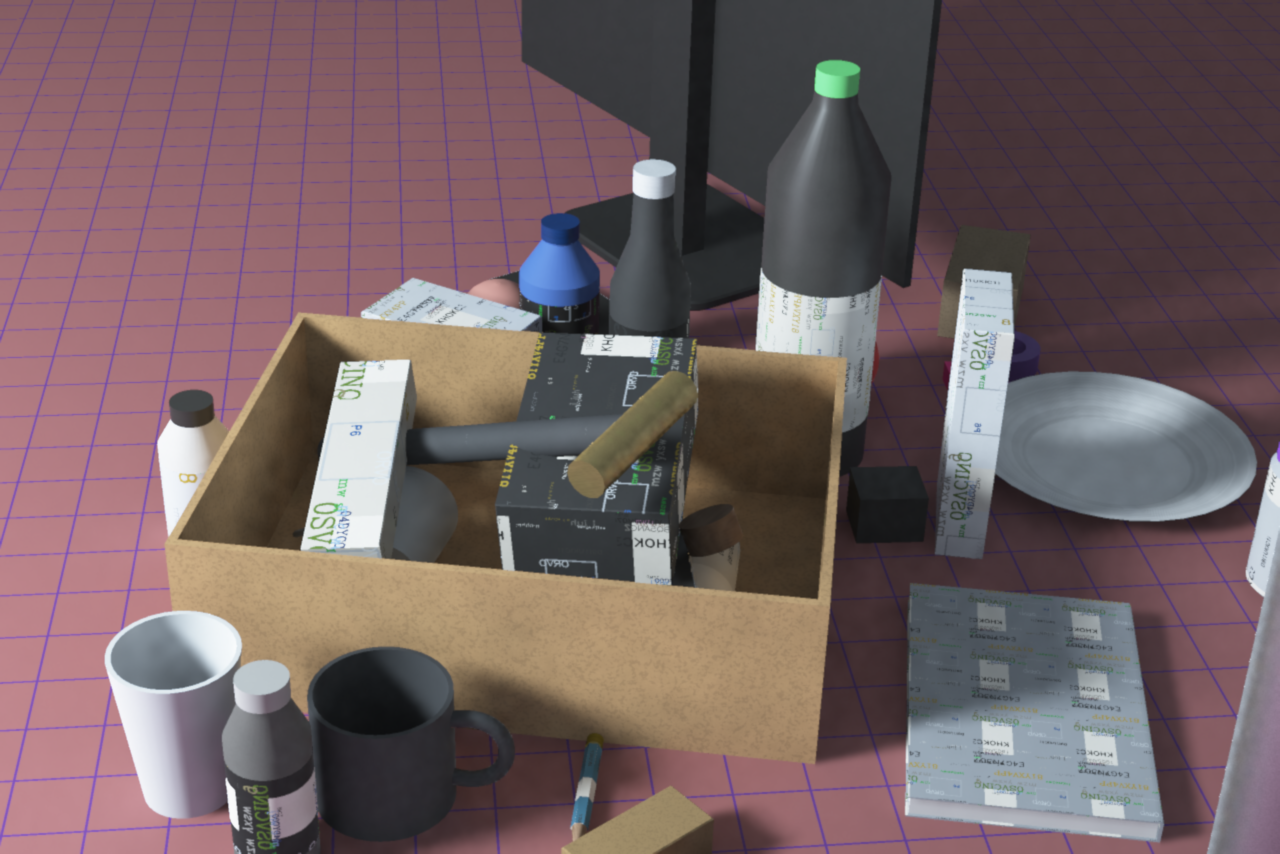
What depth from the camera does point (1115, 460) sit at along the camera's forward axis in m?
1.520

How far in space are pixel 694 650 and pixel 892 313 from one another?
24.39 inches

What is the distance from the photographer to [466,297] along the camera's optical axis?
1.562 metres

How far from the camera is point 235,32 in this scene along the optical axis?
2272 millimetres

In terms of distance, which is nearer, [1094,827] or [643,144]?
[1094,827]

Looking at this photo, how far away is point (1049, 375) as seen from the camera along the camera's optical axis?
5.241 ft

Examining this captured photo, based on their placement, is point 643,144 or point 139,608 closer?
point 139,608

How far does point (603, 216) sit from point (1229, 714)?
2.665 feet

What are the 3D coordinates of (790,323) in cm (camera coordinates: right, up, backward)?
(10.9, 7.5, -143.0)

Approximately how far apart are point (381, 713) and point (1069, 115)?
4.009 feet

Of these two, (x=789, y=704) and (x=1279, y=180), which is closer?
(x=789, y=704)

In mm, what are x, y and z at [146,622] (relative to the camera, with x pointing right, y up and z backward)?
(-288, -114, -1154)

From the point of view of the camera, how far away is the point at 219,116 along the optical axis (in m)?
2.061

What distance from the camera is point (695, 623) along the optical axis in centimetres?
117.3

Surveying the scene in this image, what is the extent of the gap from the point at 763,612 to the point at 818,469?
30.7cm

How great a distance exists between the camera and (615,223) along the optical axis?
1843mm

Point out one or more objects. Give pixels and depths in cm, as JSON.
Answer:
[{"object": "book", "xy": [1028, 714], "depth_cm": 123.9}, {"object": "monitor", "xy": [738, 109], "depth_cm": 169.8}]

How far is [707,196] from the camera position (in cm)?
189.9
